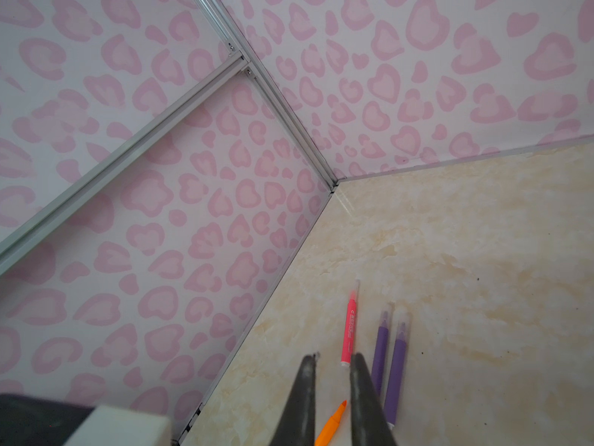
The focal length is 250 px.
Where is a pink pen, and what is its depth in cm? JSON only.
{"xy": [348, 345], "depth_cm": 39.4}
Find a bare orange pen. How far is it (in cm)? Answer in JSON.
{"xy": [328, 431], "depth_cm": 33.2}
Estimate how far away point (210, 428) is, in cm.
45.7
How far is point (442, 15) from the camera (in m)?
0.402
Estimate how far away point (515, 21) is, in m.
0.366
